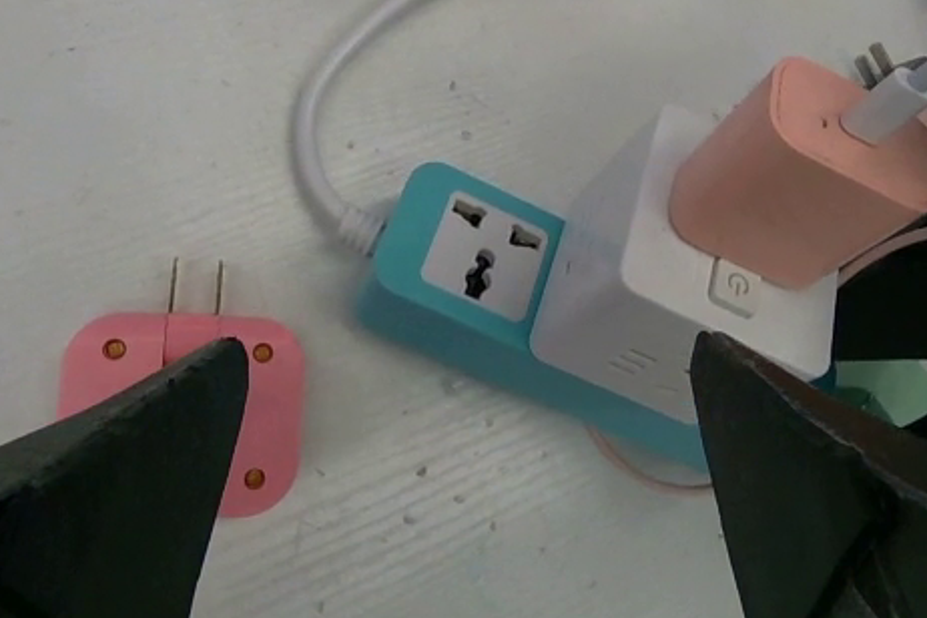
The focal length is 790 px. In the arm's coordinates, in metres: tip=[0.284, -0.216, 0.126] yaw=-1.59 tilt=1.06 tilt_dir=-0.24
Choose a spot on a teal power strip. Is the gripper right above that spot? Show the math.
Teal power strip: pixel (402, 307)
Where the gripper would land: (354, 353)
Offset right in the image ≈ 0.005 m
Offset up in the image ≈ 0.012 m
Image right, in the arm's axes = (cos(yaw), sin(yaw)) = (cos(-1.59), sin(-1.59)) = (-0.019, -1.000)
Image up, in the arm's axes = (-sin(yaw), cos(yaw)) = (1.000, -0.019)
Move = offset right × image right + offset up × image up = 0.005 × (-0.019, -1.000) + 0.012 × (1.000, -0.019) = (0.012, -0.005) m
Target = tip + move = (0.284, -0.216) + (0.012, -0.005) = (0.296, -0.221) m
Length of the move = √(0.012² + (-0.005)²) = 0.013 m
Lined up (within 0.02 m)? 0.013 < 0.02, so yes
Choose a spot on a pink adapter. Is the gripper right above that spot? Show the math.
Pink adapter: pixel (785, 193)
Where the gripper would land: (354, 353)
Offset right in the image ≈ 0.062 m
Offset up in the image ≈ 0.031 m
Image right, in the arm's axes = (cos(yaw), sin(yaw)) = (cos(-1.59), sin(-1.59)) = (-0.019, -1.000)
Image up, in the arm's axes = (-sin(yaw), cos(yaw)) = (1.000, -0.019)
Move = offset right × image right + offset up × image up = 0.062 × (-0.019, -1.000) + 0.031 × (1.000, -0.019) = (0.030, -0.063) m
Target = tip + move = (0.284, -0.216) + (0.030, -0.063) = (0.314, -0.279) m
Length of the move = √(0.030² + (-0.063)²) = 0.070 m
Lined up (within 0.02 m)? 0.070 ≥ 0.02, so no
